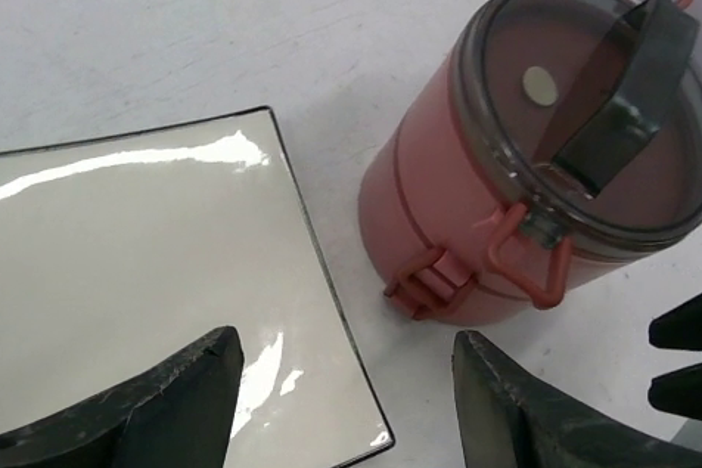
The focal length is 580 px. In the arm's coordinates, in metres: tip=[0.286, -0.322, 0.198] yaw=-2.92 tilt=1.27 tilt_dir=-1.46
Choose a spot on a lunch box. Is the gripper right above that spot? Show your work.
Lunch box: pixel (553, 200)
Going straight down, the gripper lands at: (237, 423)
Offset right in the image ≈ 0.097 m
Offset up in the image ≈ 0.077 m
Image right, in the arm's axes = (cos(yaw), sin(yaw)) = (cos(-2.92), sin(-2.92)) = (-0.976, -0.220)
Image up, in the arm's axes = (-sin(yaw), cos(yaw)) = (0.220, -0.976)
Move = offset right × image right + offset up × image up = 0.097 × (-0.976, -0.220) + 0.077 × (0.220, -0.976) = (-0.078, -0.096) m
New position = tip + move = (0.286, -0.322) + (-0.078, -0.096) = (0.208, -0.418) m
Length of the move = √((-0.078)² + (-0.096)²) = 0.124 m
Lined up (within 0.02 m)? 0.124 ≥ 0.02, so no
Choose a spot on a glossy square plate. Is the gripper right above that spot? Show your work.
Glossy square plate: pixel (98, 288)
Going straight down, the gripper lands at: (237, 423)
Offset right in the image ≈ -0.081 m
Offset up in the image ≈ 0.067 m
Image right, in the arm's axes = (cos(yaw), sin(yaw)) = (cos(-2.92), sin(-2.92)) = (-0.976, -0.220)
Image up, in the arm's axes = (-sin(yaw), cos(yaw)) = (0.220, -0.976)
Move = offset right × image right + offset up × image up = -0.081 × (-0.976, -0.220) + 0.067 × (0.220, -0.976) = (0.094, -0.048) m
New position = tip + move = (0.286, -0.322) + (0.094, -0.048) = (0.380, -0.370) m
Length of the move = √(0.094² + (-0.048)²) = 0.106 m
Lined up (within 0.02 m)? 0.106 ≥ 0.02, so no
